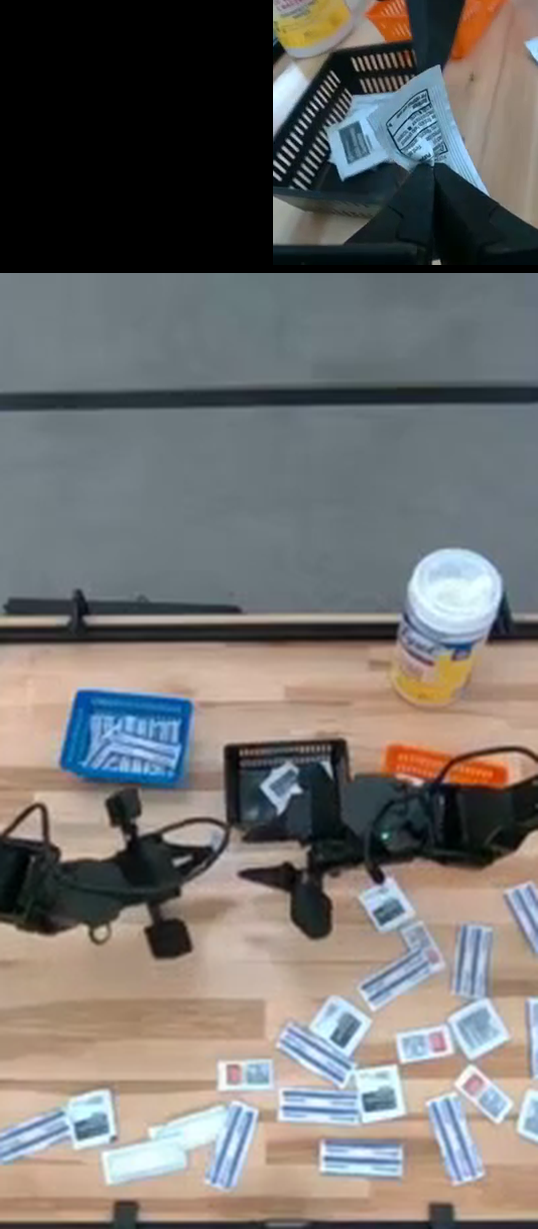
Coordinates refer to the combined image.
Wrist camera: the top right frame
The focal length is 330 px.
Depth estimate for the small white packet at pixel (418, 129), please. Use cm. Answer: 11.7 cm
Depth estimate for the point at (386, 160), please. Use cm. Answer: 25.9 cm
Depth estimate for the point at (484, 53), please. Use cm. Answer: 31.8 cm
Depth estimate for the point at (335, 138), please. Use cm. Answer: 28.3 cm
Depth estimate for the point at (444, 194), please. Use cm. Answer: 8.4 cm
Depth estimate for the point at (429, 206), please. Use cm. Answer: 7.5 cm
